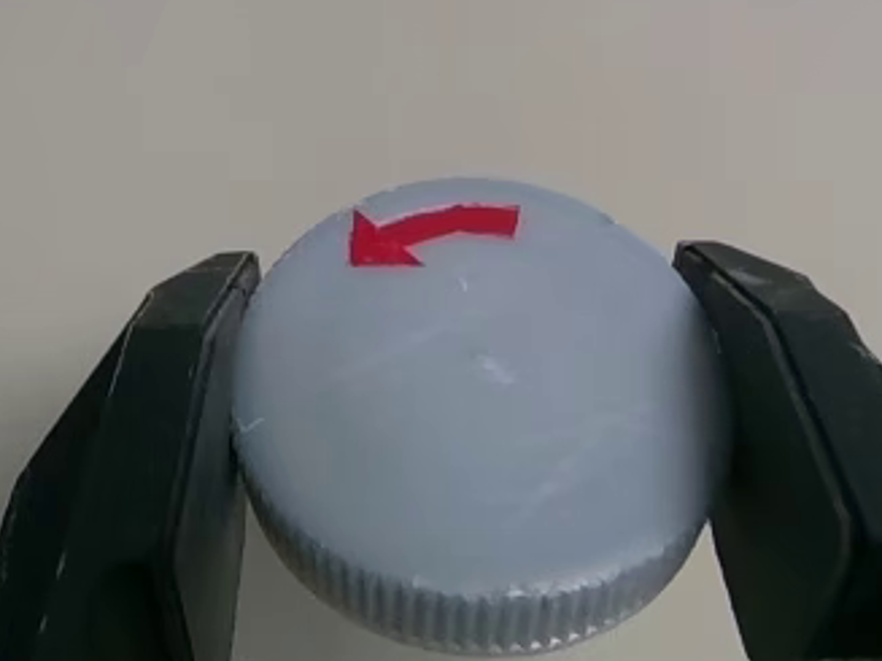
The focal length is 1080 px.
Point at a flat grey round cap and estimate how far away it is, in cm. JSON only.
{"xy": [478, 424], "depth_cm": 10.3}
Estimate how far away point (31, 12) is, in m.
0.291
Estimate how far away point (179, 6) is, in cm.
29.1
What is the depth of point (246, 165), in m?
0.247
